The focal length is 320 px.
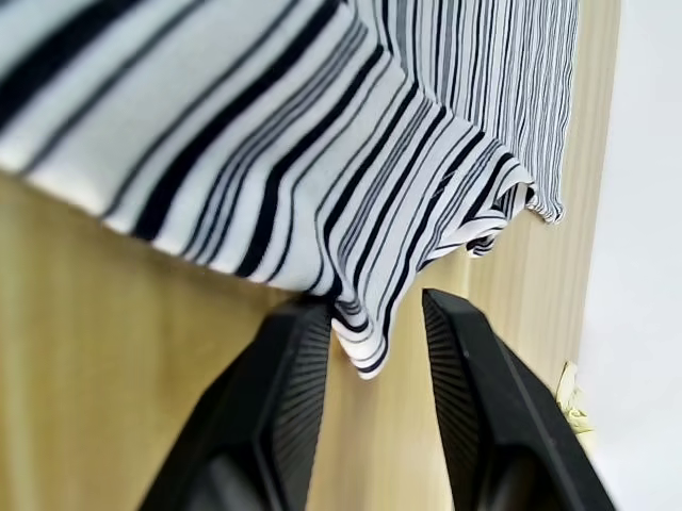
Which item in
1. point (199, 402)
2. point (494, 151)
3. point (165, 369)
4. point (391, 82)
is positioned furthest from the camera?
point (494, 151)

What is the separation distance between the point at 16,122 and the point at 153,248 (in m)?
0.03

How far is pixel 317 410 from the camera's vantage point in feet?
0.26

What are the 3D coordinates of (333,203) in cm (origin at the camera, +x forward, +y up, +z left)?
(9.6, 2.1, 0.3)

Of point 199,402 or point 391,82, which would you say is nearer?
point 199,402

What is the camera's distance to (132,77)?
6.8cm

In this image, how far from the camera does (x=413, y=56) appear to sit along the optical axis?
121 millimetres

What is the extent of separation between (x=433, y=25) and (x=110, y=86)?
12.1 cm

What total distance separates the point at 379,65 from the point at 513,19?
14.3 centimetres

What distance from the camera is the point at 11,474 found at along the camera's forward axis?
0.07 metres

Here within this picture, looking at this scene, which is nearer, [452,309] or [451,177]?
[452,309]

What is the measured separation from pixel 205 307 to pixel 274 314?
22mm

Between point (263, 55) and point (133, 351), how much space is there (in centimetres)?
8.2

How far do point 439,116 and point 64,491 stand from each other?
172 millimetres

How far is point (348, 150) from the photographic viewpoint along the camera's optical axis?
3.98 inches

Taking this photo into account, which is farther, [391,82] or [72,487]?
[391,82]

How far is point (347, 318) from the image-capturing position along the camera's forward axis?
0.10 m

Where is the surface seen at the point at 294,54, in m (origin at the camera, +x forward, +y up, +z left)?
(0.090, 0.061, 0.014)

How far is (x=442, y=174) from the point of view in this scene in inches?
5.46

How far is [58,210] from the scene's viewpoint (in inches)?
2.66

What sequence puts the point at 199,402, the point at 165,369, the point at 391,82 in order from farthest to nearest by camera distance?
the point at 391,82 > the point at 165,369 > the point at 199,402

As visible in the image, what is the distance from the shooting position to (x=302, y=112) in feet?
0.30

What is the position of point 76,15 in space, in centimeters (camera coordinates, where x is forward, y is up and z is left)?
(6.0, 5.0, 5.1)
